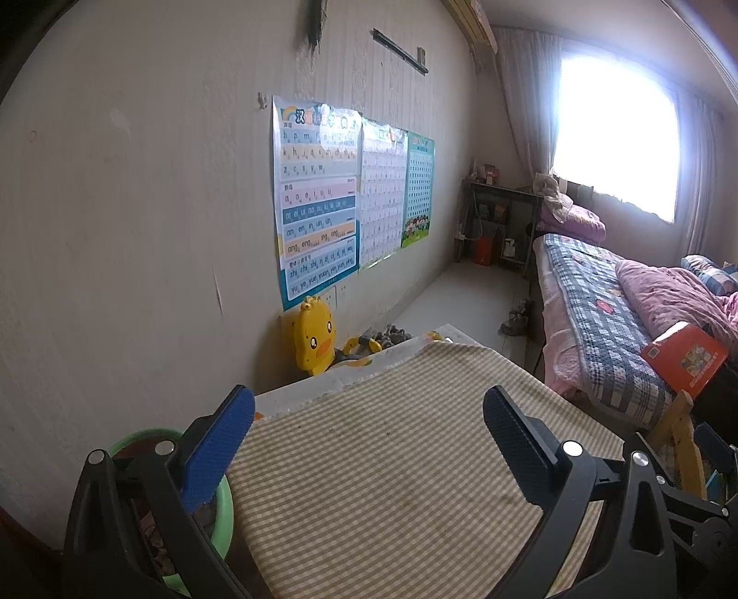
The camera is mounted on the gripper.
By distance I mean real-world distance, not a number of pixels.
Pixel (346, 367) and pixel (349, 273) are 57.3 centimeters apart.
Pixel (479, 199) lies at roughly 226.9 centimeters from the camera.
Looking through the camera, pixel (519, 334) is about 138.1 centimeters away.
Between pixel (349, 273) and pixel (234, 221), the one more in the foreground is pixel (234, 221).
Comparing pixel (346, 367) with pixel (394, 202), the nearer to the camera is pixel (346, 367).
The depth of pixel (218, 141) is 43.9 centimeters.
